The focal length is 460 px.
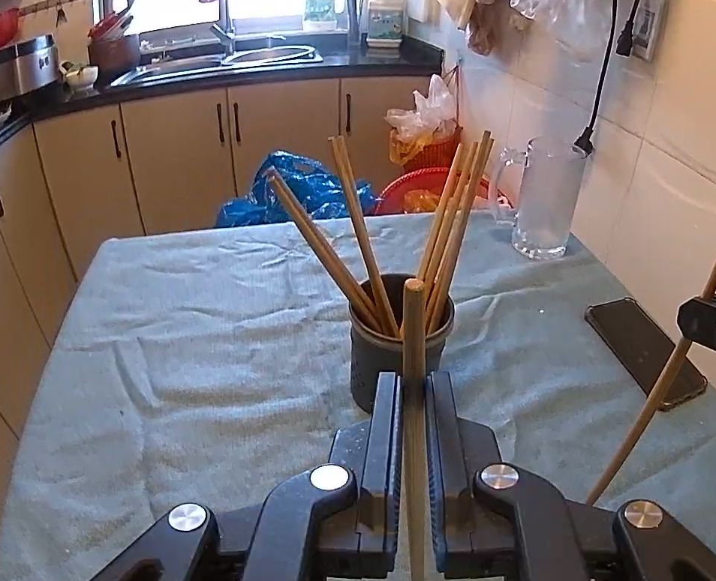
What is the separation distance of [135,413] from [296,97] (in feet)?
4.072

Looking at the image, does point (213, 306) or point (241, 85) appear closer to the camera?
point (213, 306)

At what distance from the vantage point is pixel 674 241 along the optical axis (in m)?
0.574

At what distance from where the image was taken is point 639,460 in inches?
13.12

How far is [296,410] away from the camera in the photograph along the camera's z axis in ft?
1.298

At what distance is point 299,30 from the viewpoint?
1.750 metres

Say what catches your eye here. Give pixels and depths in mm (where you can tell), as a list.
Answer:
- table (209,367): 433 mm
- dark cup (392,360)

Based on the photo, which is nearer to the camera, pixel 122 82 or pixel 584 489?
pixel 584 489

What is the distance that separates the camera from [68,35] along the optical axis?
1466mm

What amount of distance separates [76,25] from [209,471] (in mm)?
2005

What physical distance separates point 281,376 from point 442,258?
188 millimetres

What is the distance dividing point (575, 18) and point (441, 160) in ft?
2.427

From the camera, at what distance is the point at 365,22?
1.646 metres

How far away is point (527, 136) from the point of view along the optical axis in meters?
0.952

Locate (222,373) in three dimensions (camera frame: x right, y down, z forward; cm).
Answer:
(-13.2, 8.0, 42.9)

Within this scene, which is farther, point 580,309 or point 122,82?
point 122,82

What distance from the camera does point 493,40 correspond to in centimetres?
98.5

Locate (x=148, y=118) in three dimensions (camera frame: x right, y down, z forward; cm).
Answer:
(-69.8, -54.4, 132.0)
